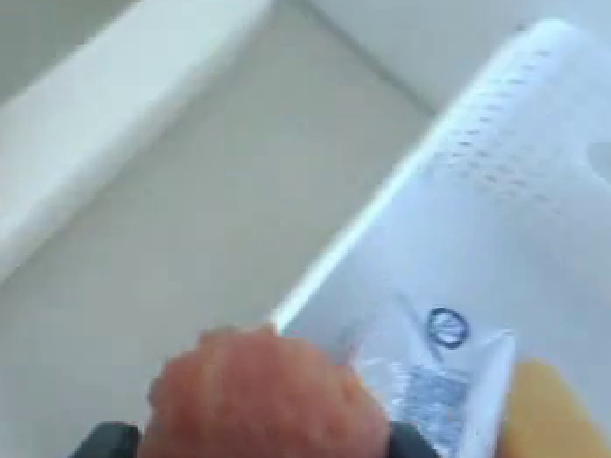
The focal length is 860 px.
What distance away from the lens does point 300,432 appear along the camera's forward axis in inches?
3.89

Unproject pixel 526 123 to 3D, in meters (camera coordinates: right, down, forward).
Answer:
(0.077, -0.037, 0.309)

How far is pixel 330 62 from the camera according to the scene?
35.3 cm

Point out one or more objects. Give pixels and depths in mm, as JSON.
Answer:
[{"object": "milk carton", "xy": [436, 378], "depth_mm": 262}, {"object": "cheese wedge", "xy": [559, 457], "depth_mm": 276}]

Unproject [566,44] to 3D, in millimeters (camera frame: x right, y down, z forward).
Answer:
(81, -57, 278)

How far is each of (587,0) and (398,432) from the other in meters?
0.21

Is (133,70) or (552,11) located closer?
(133,70)

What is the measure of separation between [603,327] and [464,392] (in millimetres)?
104

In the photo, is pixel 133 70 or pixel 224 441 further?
pixel 133 70

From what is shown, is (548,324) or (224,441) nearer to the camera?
(224,441)

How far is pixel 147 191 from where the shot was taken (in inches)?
12.26

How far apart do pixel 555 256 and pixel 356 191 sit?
3.26 inches

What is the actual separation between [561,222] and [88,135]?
0.617ft

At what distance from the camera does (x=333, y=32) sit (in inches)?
14.13

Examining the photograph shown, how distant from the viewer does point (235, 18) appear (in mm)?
276

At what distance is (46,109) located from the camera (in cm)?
17.6

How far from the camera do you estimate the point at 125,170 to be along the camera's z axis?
31.2 cm

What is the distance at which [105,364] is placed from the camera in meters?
0.29
